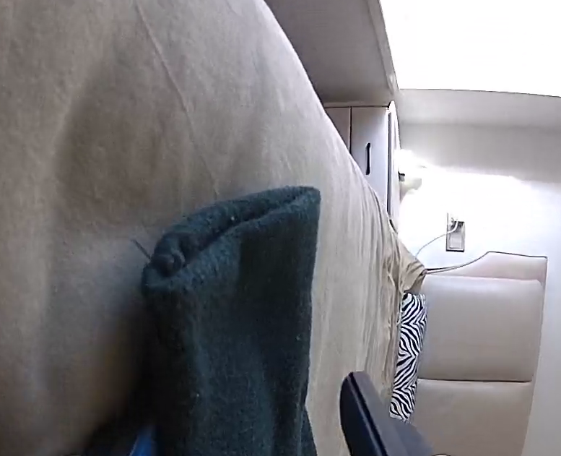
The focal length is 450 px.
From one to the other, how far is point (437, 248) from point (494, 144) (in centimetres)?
60.5

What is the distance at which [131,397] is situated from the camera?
88 mm

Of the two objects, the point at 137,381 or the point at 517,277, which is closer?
the point at 137,381

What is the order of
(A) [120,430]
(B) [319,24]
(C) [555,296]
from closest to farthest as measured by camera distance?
(A) [120,430] → (B) [319,24] → (C) [555,296]

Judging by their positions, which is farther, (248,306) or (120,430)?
(248,306)

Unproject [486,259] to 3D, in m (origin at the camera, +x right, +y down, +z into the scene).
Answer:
(0.926, 0.129, 1.835)

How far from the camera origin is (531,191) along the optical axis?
1.888 meters

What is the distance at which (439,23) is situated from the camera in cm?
184.1

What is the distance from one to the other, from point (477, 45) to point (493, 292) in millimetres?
1110

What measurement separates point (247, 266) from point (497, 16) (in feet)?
7.233

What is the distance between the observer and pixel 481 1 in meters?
1.784

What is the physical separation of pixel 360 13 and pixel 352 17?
31 mm

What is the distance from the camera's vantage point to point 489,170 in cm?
197.2

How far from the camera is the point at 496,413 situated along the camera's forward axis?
162.3 centimetres

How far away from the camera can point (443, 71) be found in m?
1.814

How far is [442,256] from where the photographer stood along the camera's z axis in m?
1.957

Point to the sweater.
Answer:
[241, 345]

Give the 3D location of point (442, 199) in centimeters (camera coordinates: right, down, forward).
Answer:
(77.4, -14.2, 201.2)
